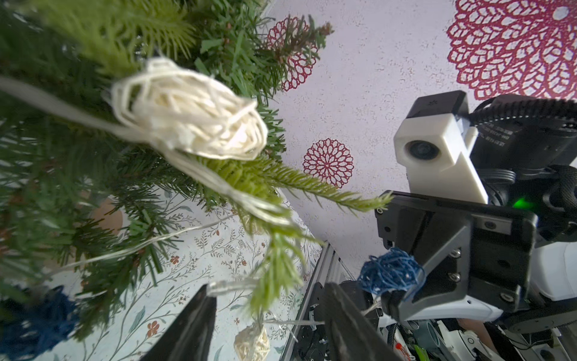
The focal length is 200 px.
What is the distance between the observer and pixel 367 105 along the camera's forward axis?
61.1 centimetres

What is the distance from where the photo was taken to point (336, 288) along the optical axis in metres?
0.084

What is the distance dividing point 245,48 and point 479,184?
0.546 ft

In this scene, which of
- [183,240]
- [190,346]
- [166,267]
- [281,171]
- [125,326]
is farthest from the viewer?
[183,240]

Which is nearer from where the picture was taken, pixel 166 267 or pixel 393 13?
pixel 166 267

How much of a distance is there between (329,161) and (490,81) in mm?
429

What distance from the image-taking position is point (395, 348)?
0.417m

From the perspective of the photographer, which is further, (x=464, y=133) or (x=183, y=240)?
(x=183, y=240)

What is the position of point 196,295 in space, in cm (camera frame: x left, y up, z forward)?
(3.1, -4.4, 8.1)

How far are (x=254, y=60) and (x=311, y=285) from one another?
1.766 ft

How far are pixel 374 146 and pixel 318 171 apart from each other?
0.642 ft

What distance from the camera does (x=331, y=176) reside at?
2.316 ft

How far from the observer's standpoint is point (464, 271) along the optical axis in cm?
13.5

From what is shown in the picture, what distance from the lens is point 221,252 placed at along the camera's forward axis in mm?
386

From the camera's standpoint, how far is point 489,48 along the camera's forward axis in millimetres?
479

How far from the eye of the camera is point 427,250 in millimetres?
131

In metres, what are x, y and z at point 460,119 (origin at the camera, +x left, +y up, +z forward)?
(-0.117, 0.035, 0.126)
